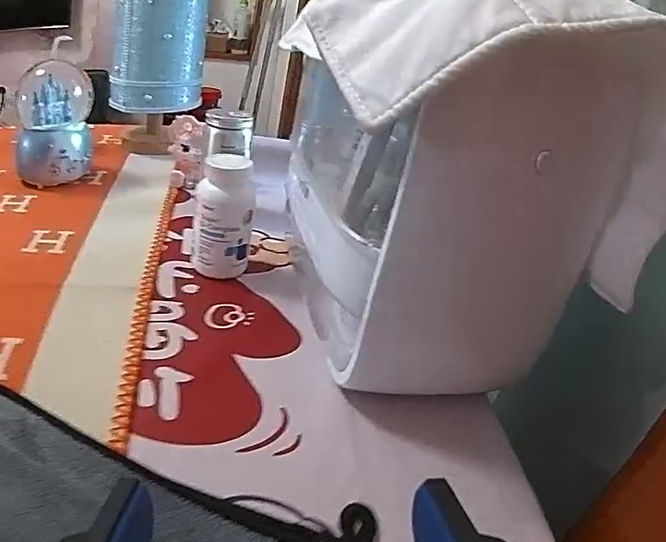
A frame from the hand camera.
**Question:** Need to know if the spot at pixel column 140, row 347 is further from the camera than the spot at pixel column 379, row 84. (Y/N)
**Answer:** Y

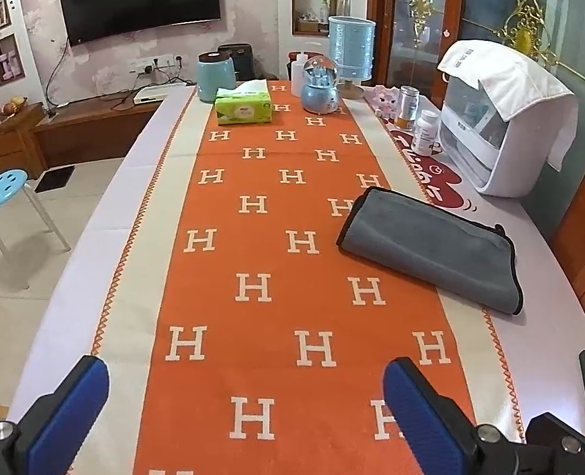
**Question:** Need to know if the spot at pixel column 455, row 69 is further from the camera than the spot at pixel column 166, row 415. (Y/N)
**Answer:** Y

